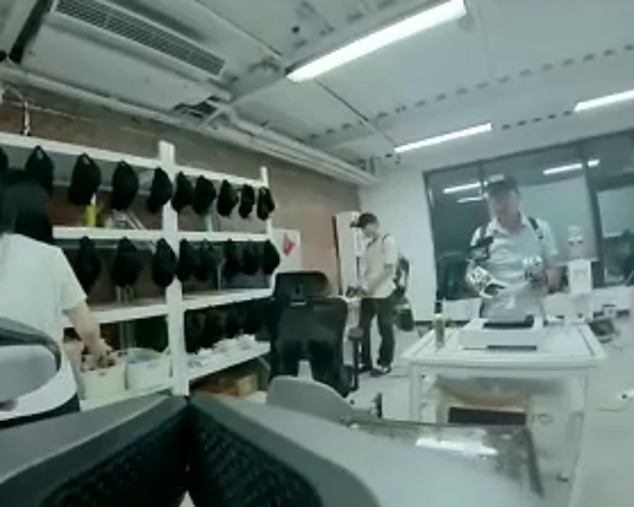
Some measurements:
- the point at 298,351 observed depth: 2.06 m.
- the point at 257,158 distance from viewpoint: 3.83 m.
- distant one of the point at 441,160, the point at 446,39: The point at 441,160.
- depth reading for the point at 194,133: 2.97 m.
